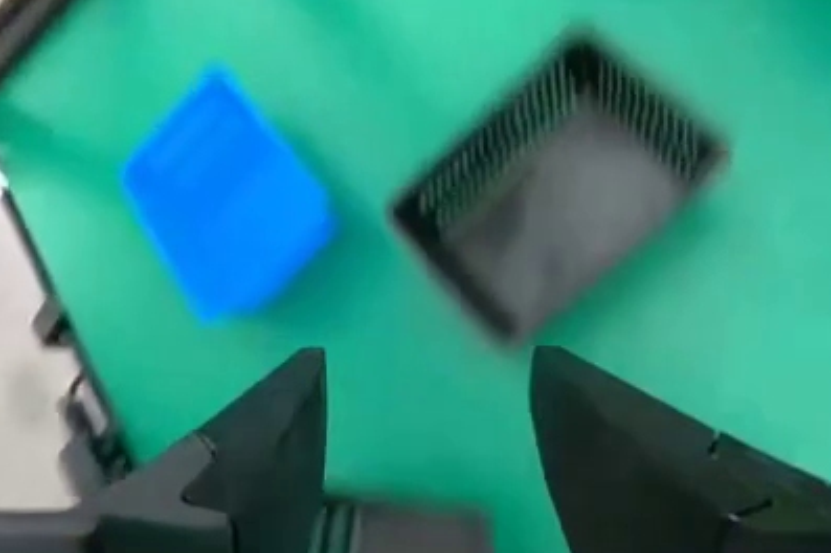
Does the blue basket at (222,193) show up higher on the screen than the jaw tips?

Yes.

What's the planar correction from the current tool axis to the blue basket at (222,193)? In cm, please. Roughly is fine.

Left 12 cm; down 8 cm.

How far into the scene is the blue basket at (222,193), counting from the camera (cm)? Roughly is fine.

53 cm.

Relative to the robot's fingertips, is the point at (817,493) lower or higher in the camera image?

Lower.

